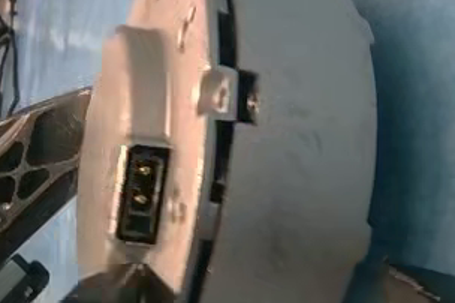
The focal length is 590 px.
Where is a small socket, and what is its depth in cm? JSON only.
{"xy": [141, 195], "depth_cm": 10.0}
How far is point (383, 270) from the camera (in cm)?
9.5
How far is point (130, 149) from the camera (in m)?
0.099
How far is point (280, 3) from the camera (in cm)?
9.7
